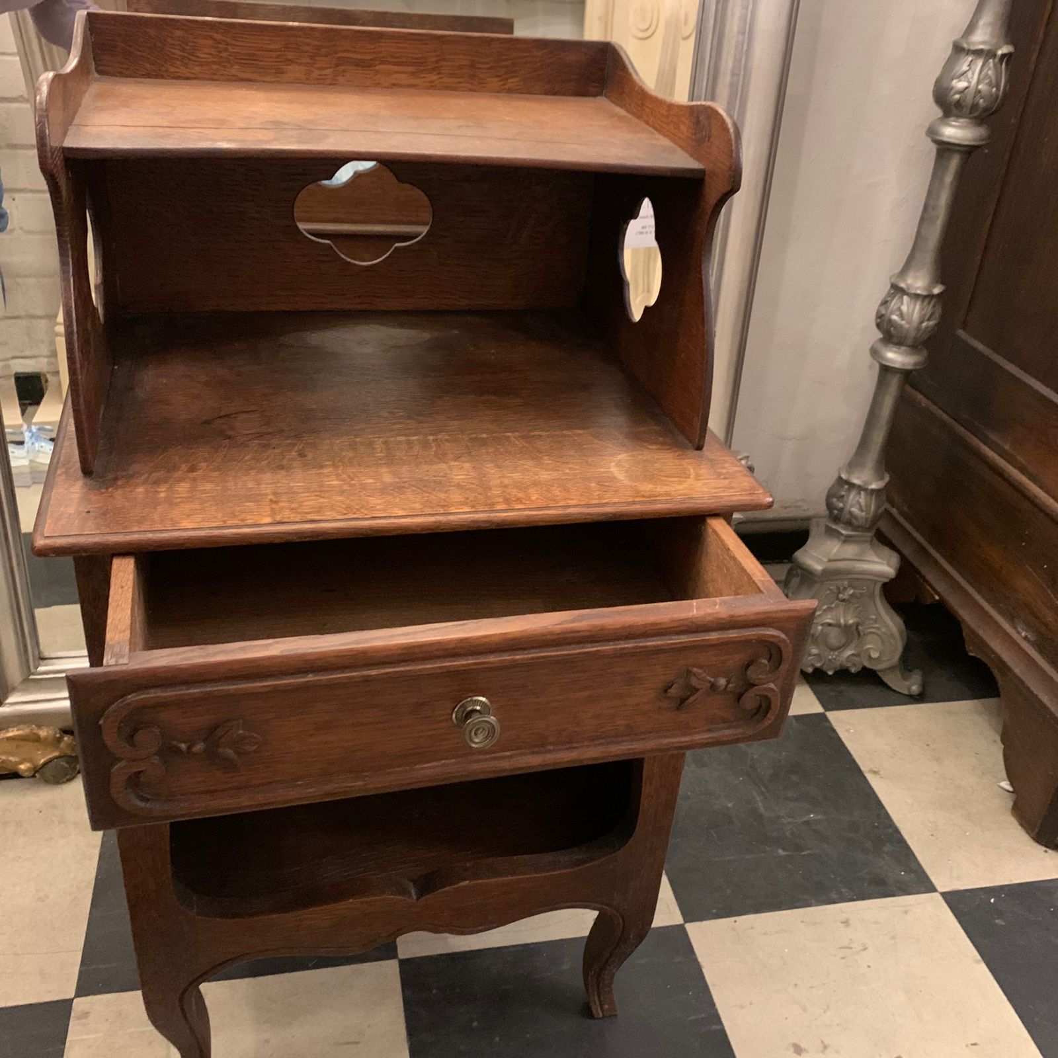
Measured side to side, is the quatrefoil cutout seen at (363, 213) larger than 0.08 m?
yes
How long is the drawer front, as best you can tell? (in m) A rough figure will do.
It's about 0.42 m long.
What's the depth of the curved side panel seen at (74, 243) in this frame? (in m) A rough figure will do.
The depth is 0.95 m.
Is the open drawer the larger one, or is the curved side panel seen at (74, 243)?
It's the open drawer.
